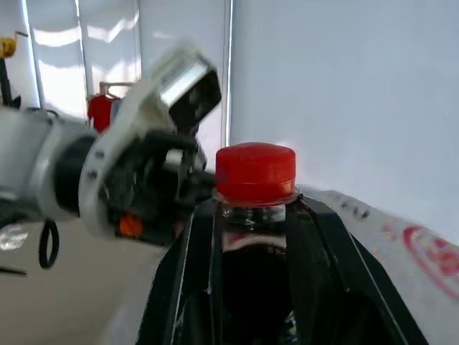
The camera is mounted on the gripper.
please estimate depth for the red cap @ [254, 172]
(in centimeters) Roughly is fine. 8
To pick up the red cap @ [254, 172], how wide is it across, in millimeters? 24
